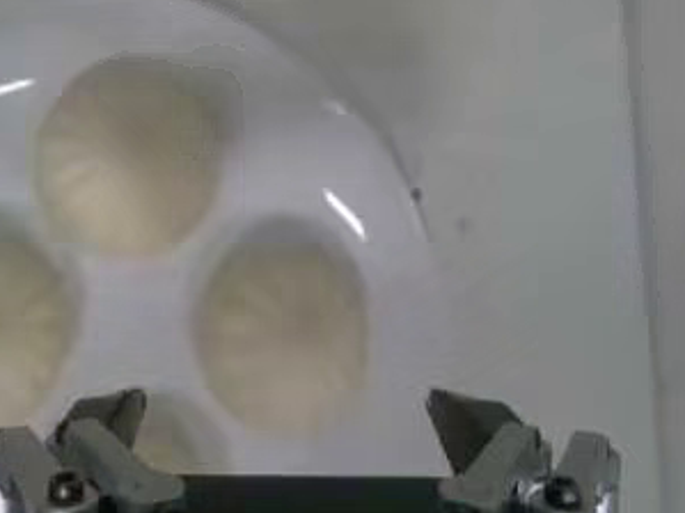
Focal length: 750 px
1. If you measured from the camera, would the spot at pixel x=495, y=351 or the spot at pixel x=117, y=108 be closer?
The spot at pixel x=117, y=108
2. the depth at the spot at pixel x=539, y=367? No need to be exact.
39 centimeters
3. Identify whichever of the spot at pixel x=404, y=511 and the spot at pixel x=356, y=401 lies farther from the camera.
The spot at pixel x=356, y=401
